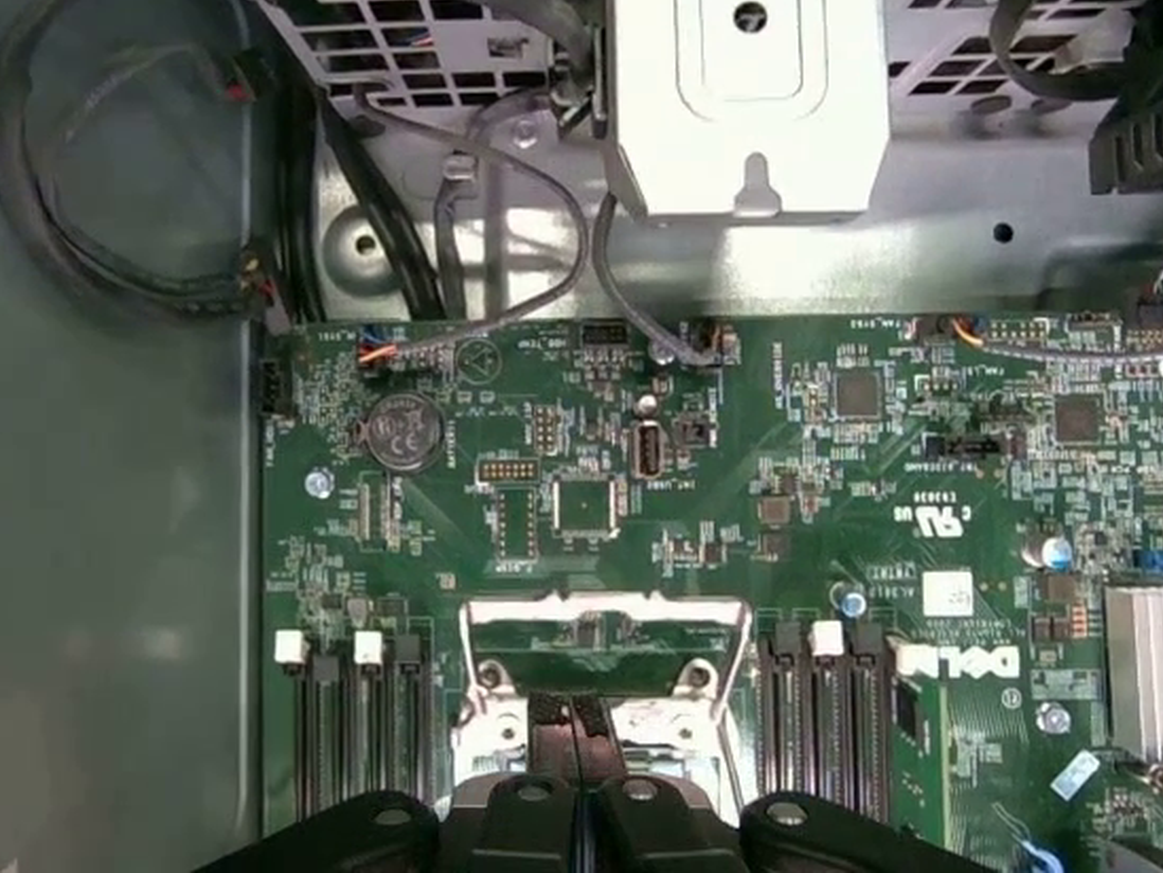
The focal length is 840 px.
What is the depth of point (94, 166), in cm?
15.3
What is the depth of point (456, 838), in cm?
9.6
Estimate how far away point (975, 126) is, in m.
0.242
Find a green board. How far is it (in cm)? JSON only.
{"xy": [875, 458], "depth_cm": 22.4}
